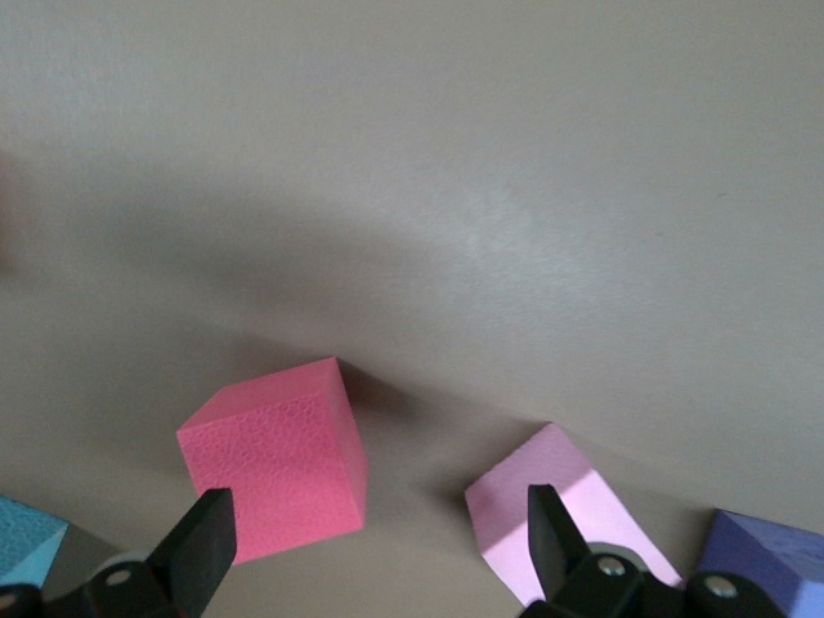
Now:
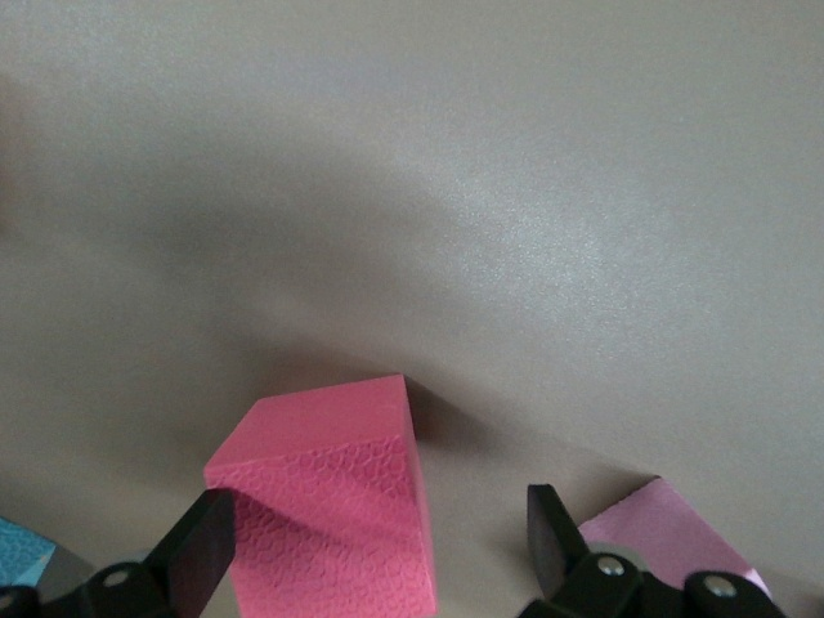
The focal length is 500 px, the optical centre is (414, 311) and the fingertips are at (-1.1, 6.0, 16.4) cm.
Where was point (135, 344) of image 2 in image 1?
[121, 351]
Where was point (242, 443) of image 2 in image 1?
[206, 413]
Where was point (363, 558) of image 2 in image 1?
[301, 488]
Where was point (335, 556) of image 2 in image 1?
[279, 489]
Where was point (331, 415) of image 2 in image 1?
[276, 389]
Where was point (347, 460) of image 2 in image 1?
[282, 414]
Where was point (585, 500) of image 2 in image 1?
[493, 446]
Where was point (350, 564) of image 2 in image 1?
[292, 494]
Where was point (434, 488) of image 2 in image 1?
[371, 447]
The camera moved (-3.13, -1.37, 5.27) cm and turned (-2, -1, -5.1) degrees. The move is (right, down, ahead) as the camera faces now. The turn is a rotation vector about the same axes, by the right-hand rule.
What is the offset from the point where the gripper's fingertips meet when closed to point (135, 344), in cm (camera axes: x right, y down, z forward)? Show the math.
In image 1: (121, 351)
Lens distortion: small
With the camera's turn undone = (121, 351) rotated by (2, 1, 5.1) degrees = (131, 308)
Shift in y = 308 − 344 = -36 px
Pixels from centre = 308 − 311 = -3 px
Depth = (focal length × move down − pixels from centre × move ahead) / shift = (500 × (-1.37) − (-3) × 5.27) / (-36) = (-685 − (-15.81)) / (-36) = -669.19 / (-36) = 18.6 cm
Right of the camera = (x − centre x) × depth / focal length = (135 − 414) × 18.6 / 500 = -10.4 cm
Down from the camera = (y − centre y) × depth / focal length = (344 − 311) × 18.6 / 500 = 1.2 cm
Offset = (right, down, depth) − fingertips = (-10.4, 1.2, 18.6) − (-1.1, 6.0, 16.4) = (-9.3, -4.8, 2.2) cm
Is that point where the fingertips would close? no
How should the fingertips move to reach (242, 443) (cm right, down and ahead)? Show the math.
In image 1: (206, 413)
Lens distortion: small
With the camera's turn undone = (206, 413) rotated by (2, 1, 5.1) degrees = (210, 376)
Shift in y = 376 − 443 = -67 px
Pixels from centre = 376 − 311 = 65 px
Depth = (focal length × move down − pixels from centre × move ahead) / shift = (500 × (-1.37) − 65 × 5.27) / (-67) = (-685 − 342.55) / (-67) = -1027.55 / (-67) = 15.3 cm
Right of the camera = (x − centre x) × depth / focal length = (242 − 414) × 15.3 / 500 = -5.3 cm
Down from the camera = (y − centre y) × depth / focal length = (443 − 311) × 15.3 / 500 = 4.0 cm
Offset = (right, down, depth) − fingertips = (-5.3, 4.0, 15.3) − (-1.1, 6.0, 16.4) = (-4.2, -2.0, -1.1) cm
Is that point where the fingertips would close? no
